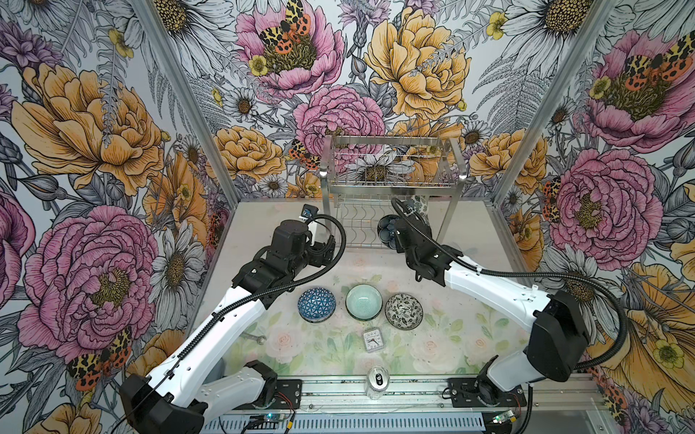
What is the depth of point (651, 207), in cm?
63.4
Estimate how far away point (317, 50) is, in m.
0.816
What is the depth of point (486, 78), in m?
0.883
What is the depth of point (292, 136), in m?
1.029
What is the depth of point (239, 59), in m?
0.826
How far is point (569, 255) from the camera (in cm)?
87.1
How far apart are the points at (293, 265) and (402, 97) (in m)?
0.692
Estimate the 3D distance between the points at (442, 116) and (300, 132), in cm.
51.7
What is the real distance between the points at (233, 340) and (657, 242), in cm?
91.5
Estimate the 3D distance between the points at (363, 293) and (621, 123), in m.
0.836
